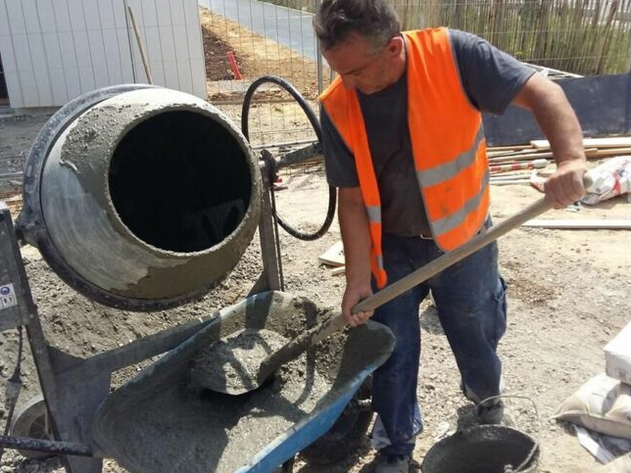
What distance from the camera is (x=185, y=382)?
261 centimetres

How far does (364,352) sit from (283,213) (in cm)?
296

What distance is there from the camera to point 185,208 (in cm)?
274

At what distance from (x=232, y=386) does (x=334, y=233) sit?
2.67 m

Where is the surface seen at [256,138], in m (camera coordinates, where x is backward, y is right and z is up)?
(-7.91, -0.70, 1.15)

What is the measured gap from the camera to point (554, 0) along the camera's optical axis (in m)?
9.04

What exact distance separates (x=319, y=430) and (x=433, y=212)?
832 mm

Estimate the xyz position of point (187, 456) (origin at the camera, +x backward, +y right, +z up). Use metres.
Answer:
(-2.37, -0.45, -0.77)

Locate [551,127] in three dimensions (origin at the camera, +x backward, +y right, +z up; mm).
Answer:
(-2110, 742, 342)

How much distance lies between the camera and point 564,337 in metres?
3.70

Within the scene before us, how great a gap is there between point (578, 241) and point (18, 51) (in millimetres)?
7460

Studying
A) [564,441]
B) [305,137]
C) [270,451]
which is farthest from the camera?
[305,137]

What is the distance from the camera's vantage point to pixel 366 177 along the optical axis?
2320mm

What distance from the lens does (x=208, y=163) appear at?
2.66 metres

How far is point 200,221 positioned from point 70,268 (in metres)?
0.63

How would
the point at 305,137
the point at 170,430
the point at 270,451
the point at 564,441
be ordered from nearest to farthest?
the point at 270,451 → the point at 170,430 → the point at 564,441 → the point at 305,137

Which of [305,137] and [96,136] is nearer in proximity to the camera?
[96,136]

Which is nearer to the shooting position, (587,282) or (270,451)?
(270,451)

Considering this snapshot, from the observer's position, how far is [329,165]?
2396 mm

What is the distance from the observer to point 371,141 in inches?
91.9

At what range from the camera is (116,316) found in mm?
3577

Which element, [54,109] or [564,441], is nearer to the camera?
[564,441]

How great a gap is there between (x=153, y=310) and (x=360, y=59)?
1097 mm
